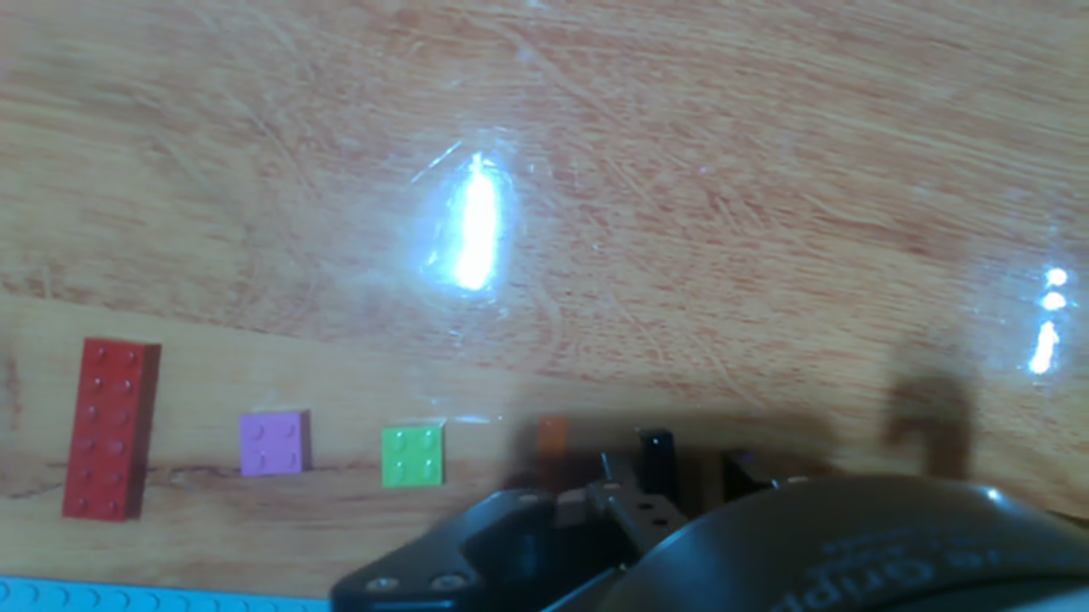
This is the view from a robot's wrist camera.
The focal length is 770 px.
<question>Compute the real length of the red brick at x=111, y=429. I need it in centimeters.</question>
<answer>around 4.8 cm</answer>
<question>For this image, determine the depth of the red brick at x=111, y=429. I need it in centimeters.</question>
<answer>around 20.7 cm</answer>
